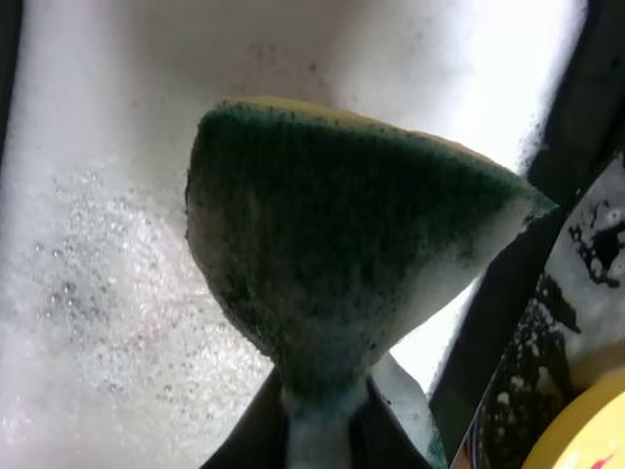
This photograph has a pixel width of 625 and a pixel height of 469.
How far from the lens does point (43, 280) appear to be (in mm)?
147

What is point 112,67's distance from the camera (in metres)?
0.132

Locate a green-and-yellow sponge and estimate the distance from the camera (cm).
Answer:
[341, 248], 7.0 cm

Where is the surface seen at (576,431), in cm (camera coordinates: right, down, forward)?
(14.1, 10.5, 22.1)

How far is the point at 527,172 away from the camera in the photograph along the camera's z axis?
17.5 cm

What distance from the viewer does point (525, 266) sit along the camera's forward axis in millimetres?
184

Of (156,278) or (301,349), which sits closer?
(301,349)

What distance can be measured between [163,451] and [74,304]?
74mm

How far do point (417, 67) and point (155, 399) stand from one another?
163 millimetres

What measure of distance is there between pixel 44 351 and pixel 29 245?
40 mm

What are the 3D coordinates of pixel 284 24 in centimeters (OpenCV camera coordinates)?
(-0.9, -6.9, 13.9)

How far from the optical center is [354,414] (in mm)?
70

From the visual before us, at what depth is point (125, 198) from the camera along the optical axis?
14.5 cm

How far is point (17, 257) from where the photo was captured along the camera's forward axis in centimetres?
14.3

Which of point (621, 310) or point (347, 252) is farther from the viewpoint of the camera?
point (621, 310)

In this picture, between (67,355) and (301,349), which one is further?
(67,355)

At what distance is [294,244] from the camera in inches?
2.75

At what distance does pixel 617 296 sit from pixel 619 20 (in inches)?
5.52
